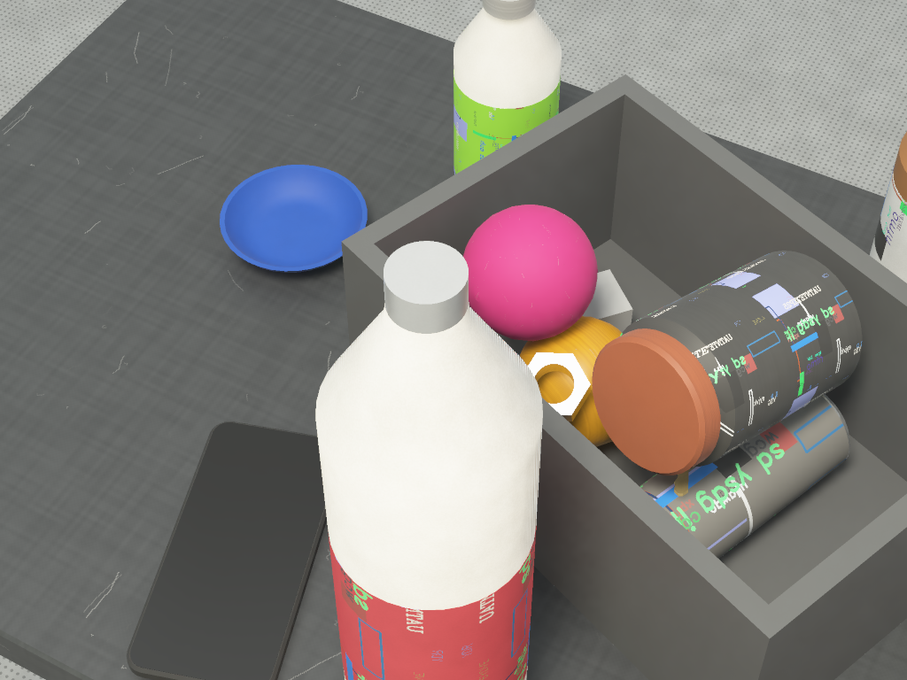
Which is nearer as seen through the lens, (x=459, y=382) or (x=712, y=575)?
(x=459, y=382)

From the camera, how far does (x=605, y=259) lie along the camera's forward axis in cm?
101.0

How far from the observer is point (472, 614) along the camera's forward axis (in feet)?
2.27

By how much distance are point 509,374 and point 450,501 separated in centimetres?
5.2

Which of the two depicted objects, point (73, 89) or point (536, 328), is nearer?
point (536, 328)

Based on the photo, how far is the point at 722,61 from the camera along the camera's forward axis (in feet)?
7.96

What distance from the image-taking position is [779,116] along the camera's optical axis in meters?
2.35

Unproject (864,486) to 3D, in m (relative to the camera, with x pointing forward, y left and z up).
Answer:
(0.904, -0.221, -0.079)

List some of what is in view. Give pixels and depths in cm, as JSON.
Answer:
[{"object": "bottle", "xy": [430, 483], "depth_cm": 61.9}, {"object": "ball", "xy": [530, 272], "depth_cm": 83.9}]

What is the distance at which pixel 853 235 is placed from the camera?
1.03 m

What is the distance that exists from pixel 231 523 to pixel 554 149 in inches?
10.49

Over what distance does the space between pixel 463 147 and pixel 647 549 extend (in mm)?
330

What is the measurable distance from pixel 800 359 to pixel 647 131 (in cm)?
18.6

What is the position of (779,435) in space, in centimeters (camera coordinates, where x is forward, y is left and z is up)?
(86.1, -16.7, -4.9)

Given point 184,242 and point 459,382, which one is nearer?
point 459,382

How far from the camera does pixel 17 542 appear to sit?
2.910 ft

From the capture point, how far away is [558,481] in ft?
2.62

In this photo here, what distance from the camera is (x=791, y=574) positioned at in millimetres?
869
